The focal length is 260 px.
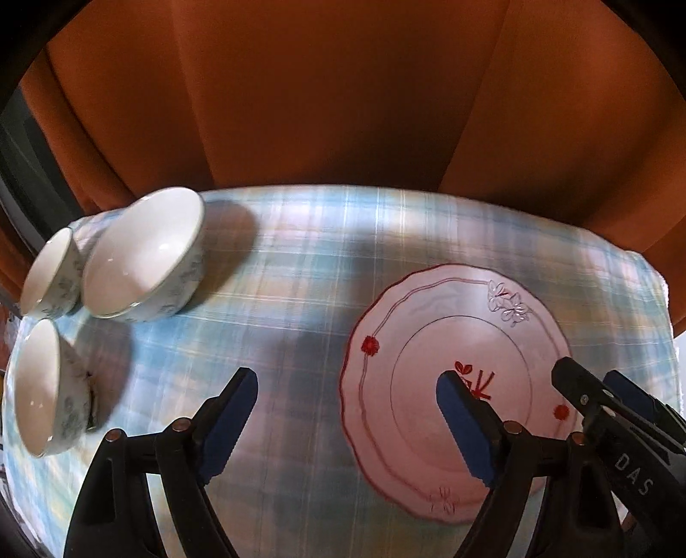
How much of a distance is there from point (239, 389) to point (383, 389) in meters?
0.091

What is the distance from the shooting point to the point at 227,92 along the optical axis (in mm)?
183

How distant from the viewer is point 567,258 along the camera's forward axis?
234 mm

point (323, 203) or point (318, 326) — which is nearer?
point (318, 326)

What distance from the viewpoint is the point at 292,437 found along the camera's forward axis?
5.98 inches

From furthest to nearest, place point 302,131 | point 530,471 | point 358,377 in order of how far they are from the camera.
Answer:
point 302,131
point 358,377
point 530,471

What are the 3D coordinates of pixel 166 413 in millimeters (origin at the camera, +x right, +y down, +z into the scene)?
(-135, 86, 151)

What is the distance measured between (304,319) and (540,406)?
7.66 inches

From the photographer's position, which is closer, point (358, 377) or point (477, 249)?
point (358, 377)

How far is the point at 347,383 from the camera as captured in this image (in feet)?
0.485

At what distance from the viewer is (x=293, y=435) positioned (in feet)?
0.499

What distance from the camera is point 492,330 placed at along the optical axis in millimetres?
186

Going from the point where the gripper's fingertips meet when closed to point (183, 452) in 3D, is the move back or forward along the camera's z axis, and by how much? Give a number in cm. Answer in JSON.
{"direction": "back", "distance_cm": 7.5}

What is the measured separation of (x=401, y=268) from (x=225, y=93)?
9.76 inches

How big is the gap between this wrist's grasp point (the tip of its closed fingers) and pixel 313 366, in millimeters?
53

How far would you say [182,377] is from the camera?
0.548ft

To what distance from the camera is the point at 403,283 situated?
0.176 meters

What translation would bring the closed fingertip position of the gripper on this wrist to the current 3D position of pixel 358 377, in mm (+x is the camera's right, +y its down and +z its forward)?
(8, 11, 19)

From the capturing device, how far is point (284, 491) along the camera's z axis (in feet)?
0.434

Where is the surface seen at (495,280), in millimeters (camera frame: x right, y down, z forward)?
(119, -15, 187)

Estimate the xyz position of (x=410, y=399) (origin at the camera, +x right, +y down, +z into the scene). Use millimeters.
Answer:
(43, 67, 163)

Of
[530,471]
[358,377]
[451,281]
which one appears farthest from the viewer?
[451,281]

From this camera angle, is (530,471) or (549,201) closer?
(530,471)

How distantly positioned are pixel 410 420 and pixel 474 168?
0.807ft

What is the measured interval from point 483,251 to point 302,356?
0.194m

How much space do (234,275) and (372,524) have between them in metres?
0.218

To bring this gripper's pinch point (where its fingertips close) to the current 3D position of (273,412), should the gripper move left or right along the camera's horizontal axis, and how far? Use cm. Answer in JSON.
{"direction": "left", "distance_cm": 4.8}
